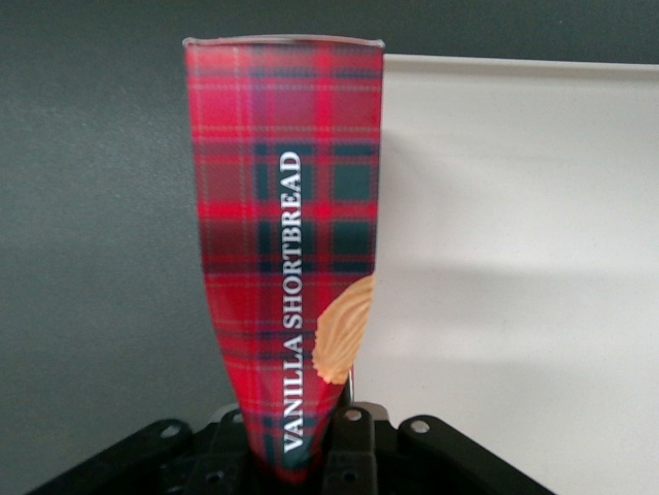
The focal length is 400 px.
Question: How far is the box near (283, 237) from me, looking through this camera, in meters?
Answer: About 0.086 meters from the camera.

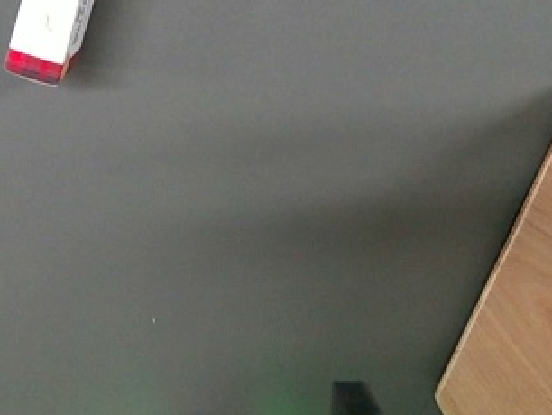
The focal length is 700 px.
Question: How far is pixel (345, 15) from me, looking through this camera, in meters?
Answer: About 0.603 meters from the camera.

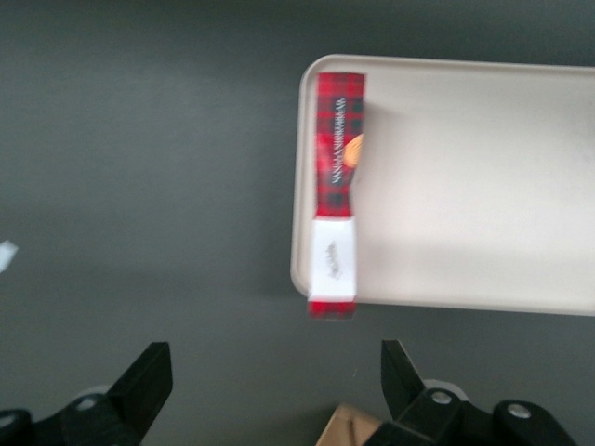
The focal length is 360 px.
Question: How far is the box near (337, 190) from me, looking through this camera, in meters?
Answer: About 0.311 meters from the camera.

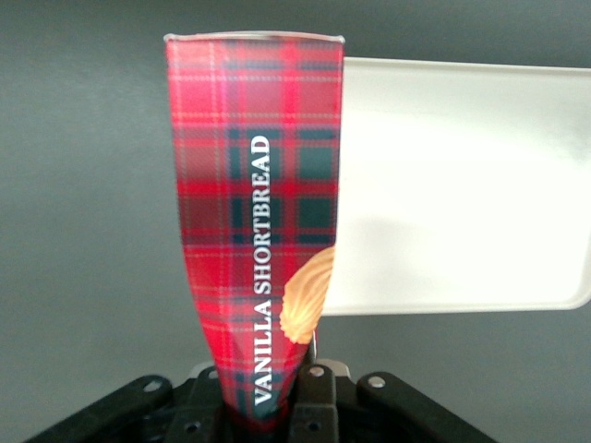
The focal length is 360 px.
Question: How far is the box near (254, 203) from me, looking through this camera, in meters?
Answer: About 0.086 meters from the camera.

